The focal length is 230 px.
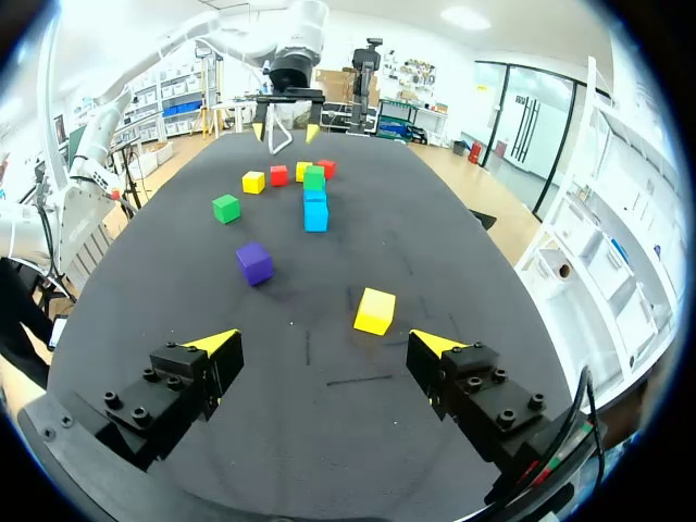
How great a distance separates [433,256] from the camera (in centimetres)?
30.5

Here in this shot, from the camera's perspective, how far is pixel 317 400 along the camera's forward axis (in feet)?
0.514

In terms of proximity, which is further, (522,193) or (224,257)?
(522,193)

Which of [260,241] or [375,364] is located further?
[260,241]

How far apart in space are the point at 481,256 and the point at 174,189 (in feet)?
1.933

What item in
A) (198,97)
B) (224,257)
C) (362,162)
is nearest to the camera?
(224,257)

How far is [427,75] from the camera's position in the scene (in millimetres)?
3302

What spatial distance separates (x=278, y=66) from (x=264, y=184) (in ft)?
0.722

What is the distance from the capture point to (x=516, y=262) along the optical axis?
1.515 metres

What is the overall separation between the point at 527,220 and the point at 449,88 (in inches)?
128.62

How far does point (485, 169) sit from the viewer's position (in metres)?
3.524

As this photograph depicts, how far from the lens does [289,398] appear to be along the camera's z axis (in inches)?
6.13

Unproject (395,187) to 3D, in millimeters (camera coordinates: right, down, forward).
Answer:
(130, -138, 455)

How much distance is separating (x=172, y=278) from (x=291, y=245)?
16.1cm

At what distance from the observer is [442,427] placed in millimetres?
138

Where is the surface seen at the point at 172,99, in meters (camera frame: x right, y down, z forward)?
(-3.055, -2.933, 2.796)

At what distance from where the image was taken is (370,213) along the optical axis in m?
0.367

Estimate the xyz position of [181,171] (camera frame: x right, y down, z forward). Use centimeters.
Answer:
(-37.6, -20.4, 45.1)

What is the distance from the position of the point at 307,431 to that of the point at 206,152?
682 mm

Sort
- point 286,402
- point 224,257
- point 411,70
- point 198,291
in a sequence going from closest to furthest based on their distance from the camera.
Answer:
point 286,402 < point 198,291 < point 224,257 < point 411,70

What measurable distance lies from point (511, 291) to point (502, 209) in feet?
9.187

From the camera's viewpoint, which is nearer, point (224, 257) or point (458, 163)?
point (224, 257)

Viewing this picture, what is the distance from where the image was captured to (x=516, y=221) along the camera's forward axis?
6.892ft
